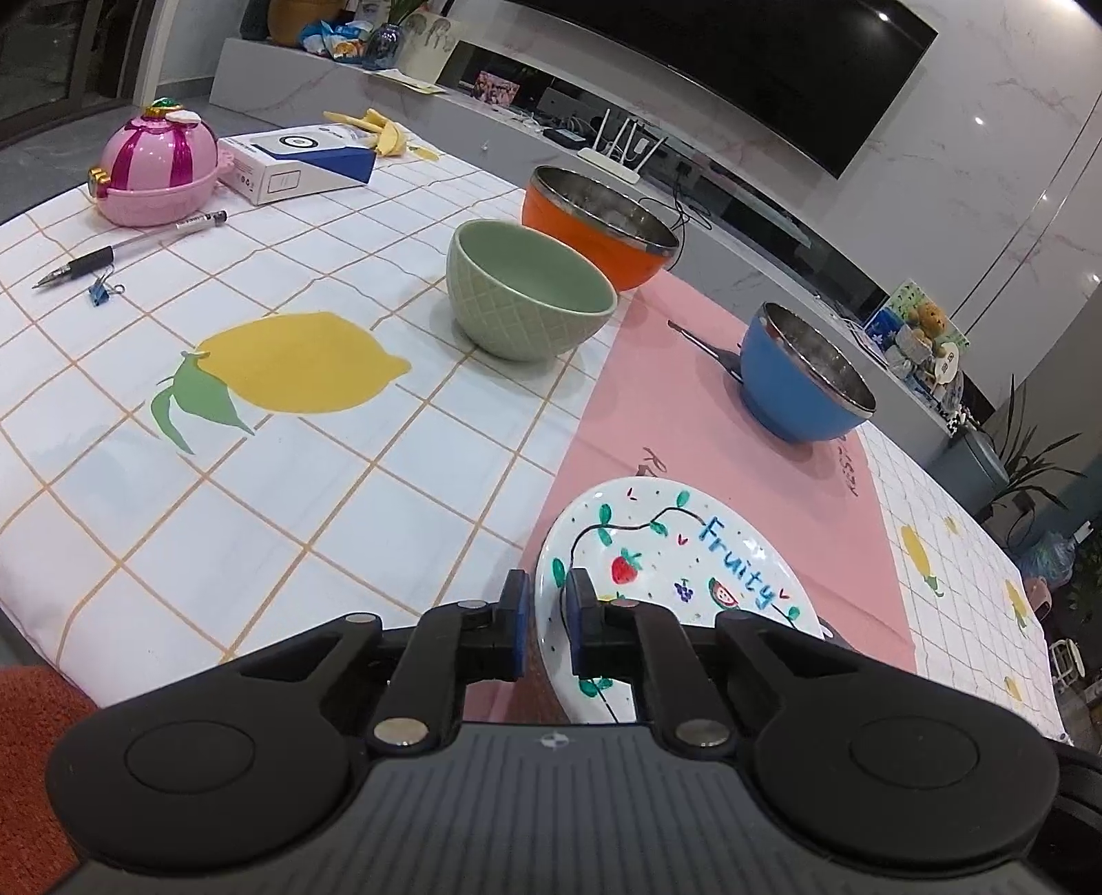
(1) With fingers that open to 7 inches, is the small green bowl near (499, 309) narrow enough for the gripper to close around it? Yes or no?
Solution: Yes.
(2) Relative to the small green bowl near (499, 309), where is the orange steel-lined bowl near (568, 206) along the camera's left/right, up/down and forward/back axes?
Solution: Right by 1.4 inches, up by 3.8 inches, forward by 3.1 inches.
